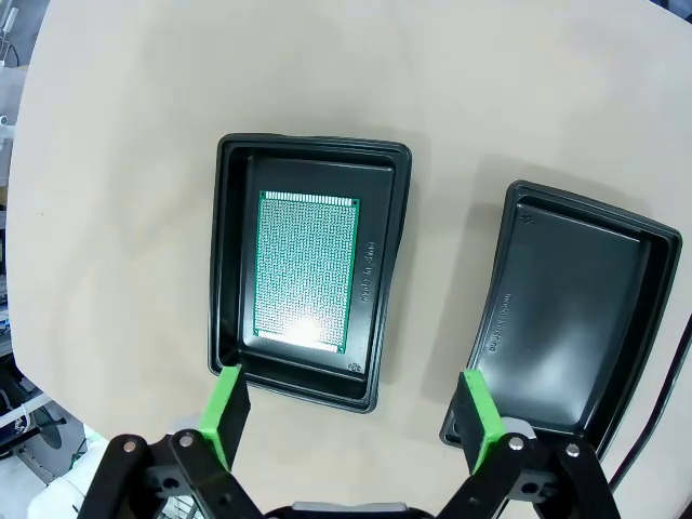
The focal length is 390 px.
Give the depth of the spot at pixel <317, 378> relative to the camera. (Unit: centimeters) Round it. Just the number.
29
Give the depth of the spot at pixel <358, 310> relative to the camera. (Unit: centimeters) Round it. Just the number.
29
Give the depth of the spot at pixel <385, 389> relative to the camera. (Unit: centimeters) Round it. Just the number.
30
